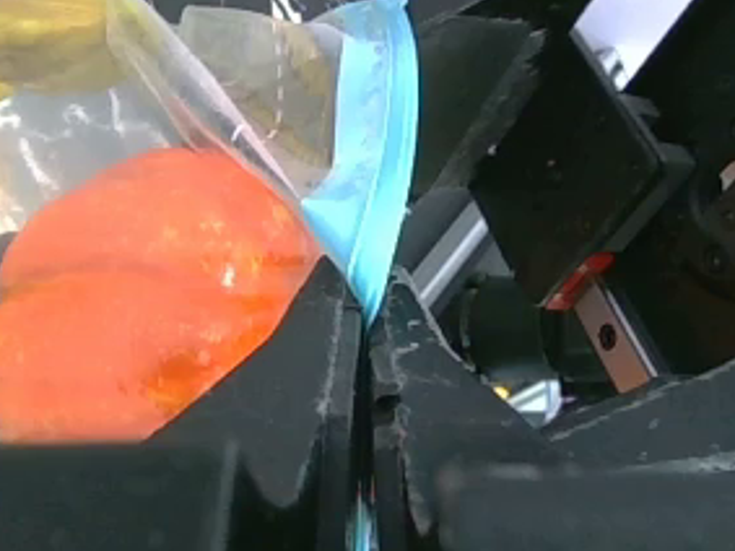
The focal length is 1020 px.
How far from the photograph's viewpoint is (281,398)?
3.74 inches

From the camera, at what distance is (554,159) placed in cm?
23.1

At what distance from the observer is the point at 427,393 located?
9.7cm

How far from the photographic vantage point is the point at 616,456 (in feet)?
0.513

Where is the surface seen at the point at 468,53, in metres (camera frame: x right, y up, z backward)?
(0.022, 0.048, -0.214)

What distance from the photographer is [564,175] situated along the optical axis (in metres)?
0.228

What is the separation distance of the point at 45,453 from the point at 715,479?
0.023 m

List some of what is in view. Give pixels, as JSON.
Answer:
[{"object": "zipper", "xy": [377, 139]}]

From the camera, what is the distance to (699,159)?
0.212 m

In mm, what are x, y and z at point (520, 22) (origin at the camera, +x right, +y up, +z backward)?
(33, 55, -214)

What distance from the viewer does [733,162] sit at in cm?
20.4

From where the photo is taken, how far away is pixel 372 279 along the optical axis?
5.28 inches
